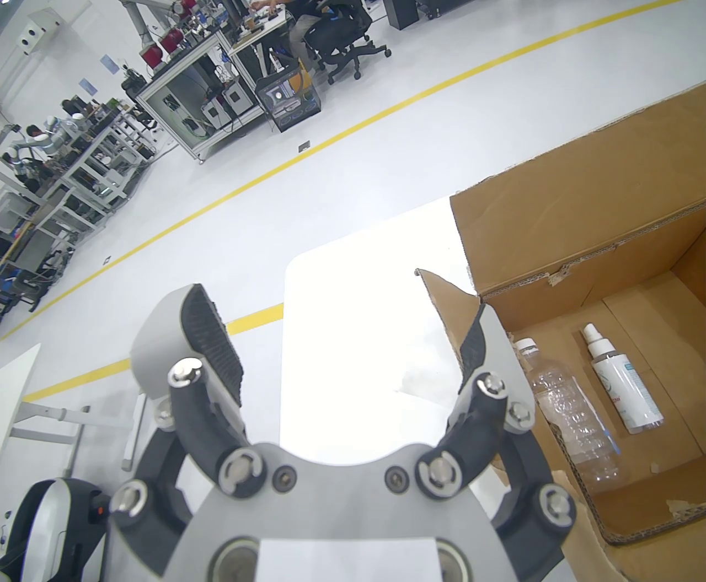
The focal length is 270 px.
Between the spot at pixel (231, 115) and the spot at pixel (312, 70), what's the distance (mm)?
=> About 1034 millimetres
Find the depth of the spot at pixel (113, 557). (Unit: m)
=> About 1.138 metres
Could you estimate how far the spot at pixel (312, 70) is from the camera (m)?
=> About 2.840 metres
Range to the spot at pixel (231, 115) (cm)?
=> About 276.8 centimetres
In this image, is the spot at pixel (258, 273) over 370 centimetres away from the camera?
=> No
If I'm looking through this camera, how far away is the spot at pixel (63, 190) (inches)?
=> About 142.2 inches
